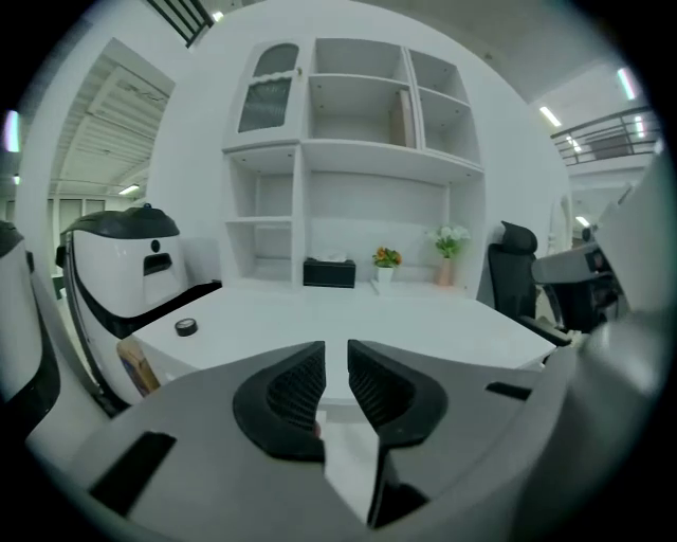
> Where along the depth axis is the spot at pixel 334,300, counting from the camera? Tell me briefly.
Somewhere near 49.7 cm.
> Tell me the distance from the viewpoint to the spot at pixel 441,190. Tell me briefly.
Depth: 67.1 cm.
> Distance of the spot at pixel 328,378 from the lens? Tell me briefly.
It's roughly 20.4 cm from the lens.
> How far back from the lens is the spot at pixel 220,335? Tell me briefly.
Maybe 26.4 cm.
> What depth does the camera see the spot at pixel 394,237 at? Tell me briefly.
Looks like 71.9 cm.
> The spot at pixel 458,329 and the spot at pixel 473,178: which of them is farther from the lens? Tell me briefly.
I think the spot at pixel 473,178.
